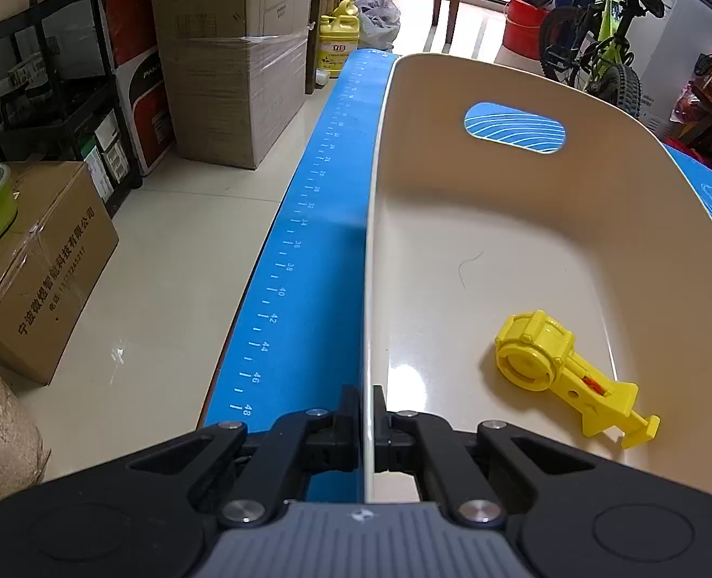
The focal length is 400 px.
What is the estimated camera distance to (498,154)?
279 mm

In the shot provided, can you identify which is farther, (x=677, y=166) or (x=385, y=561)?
(x=677, y=166)

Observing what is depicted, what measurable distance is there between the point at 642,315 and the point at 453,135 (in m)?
0.187

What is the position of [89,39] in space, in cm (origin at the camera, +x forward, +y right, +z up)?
(59.5, -57.5, 54.0)

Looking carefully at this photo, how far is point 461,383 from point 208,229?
79.0cm

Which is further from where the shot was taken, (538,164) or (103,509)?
(538,164)

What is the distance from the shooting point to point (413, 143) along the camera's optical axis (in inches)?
10.80

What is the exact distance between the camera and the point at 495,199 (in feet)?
1.005

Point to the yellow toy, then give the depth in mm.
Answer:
(563,377), 201 mm

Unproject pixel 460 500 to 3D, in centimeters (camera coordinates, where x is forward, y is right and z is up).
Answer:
(6.0, 1.8, -3.6)

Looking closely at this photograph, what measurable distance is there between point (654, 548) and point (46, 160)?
1.015 m

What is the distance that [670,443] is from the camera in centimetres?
17.2

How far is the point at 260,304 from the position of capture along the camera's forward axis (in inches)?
9.44

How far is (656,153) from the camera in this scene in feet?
0.703

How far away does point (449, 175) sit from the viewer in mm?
295

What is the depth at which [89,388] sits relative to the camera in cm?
62.6

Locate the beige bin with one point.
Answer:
[471,248]

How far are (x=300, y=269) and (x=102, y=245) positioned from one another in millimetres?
730

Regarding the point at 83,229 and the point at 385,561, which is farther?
the point at 83,229
